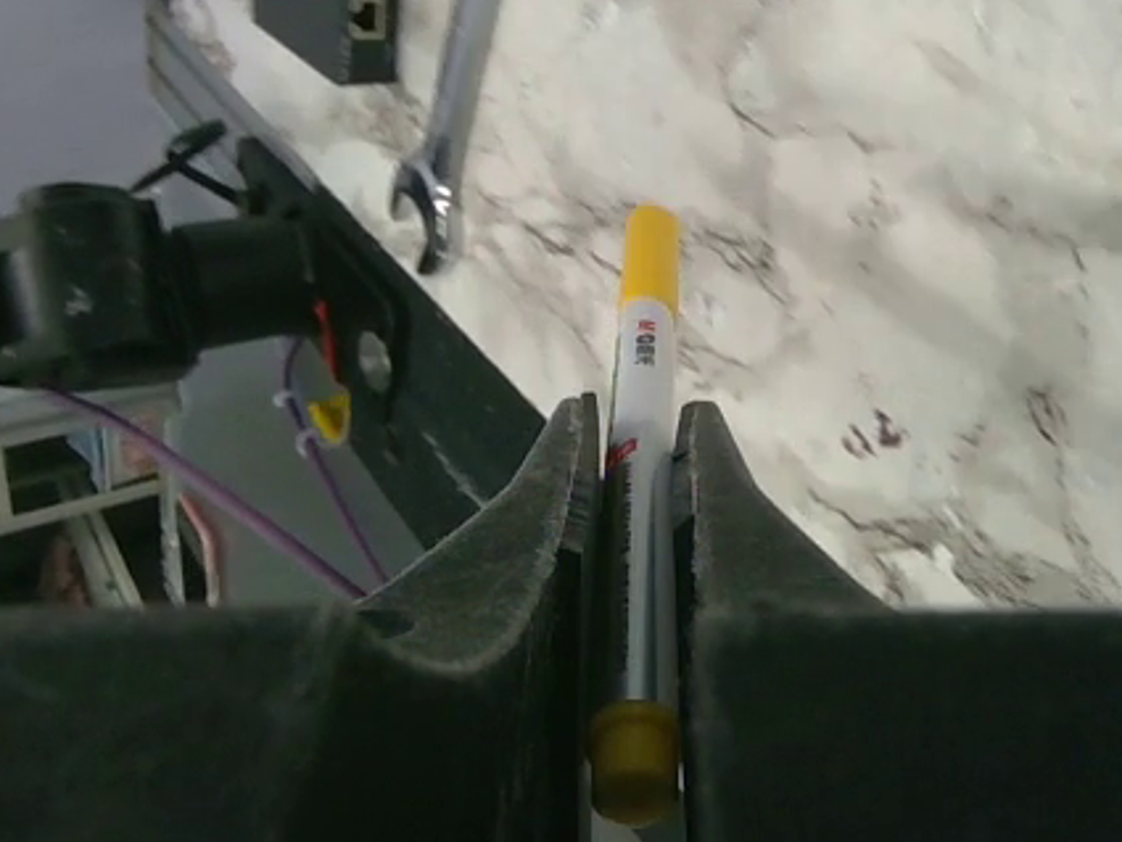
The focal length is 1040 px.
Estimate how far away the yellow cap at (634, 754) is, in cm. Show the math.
True size ≈ 1.0 cm
Edges: (634, 700), (634, 824)
Size in pixels = 824 - 700 = 124 px
Depth = focal length · true size / size in pixels = 1040 · 1.0 / 124 = 8.4 cm
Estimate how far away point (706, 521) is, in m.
0.099
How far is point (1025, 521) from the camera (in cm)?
23.2
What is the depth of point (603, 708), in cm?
9.4
